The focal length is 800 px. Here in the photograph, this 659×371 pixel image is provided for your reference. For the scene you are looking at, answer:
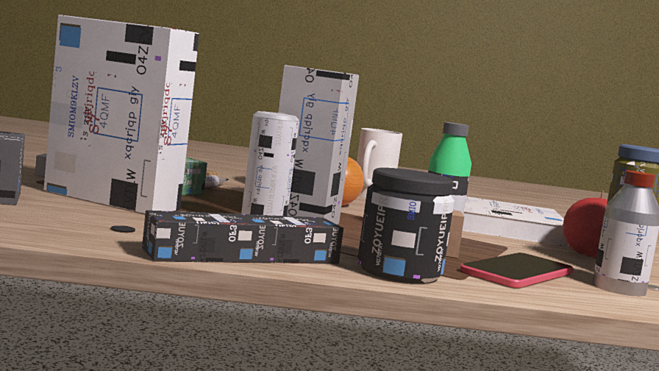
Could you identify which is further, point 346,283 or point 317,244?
point 317,244

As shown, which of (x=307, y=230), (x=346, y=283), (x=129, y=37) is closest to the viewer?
(x=346, y=283)

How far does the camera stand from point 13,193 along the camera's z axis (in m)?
0.881

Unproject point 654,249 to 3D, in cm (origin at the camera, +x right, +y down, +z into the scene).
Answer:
(34.4, 6.7, 84.6)

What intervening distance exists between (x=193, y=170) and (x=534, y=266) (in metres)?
0.470

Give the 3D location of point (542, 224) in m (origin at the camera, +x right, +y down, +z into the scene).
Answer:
(0.290, 0.053, 1.087)

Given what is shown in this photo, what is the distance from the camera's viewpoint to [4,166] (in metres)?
0.873

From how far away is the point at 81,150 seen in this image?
955mm

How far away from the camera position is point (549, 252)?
1028 millimetres

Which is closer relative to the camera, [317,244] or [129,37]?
[317,244]

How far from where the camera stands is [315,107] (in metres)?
0.946

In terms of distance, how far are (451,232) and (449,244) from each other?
0.014 m

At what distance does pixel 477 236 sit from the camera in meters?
1.071

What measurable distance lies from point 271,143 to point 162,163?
13.4 centimetres

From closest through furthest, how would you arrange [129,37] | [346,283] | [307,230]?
[346,283] → [307,230] → [129,37]

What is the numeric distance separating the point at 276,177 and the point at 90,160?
0.231 metres

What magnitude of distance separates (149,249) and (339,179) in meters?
0.314

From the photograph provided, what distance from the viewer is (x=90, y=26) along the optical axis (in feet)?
3.072

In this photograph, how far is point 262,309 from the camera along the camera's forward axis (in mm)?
2888

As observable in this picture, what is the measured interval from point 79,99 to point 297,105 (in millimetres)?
260

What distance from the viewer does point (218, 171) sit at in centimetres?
136.6

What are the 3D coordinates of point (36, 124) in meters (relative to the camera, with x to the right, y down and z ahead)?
(-0.628, -0.132, 1.713)

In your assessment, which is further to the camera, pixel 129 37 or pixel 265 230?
pixel 129 37
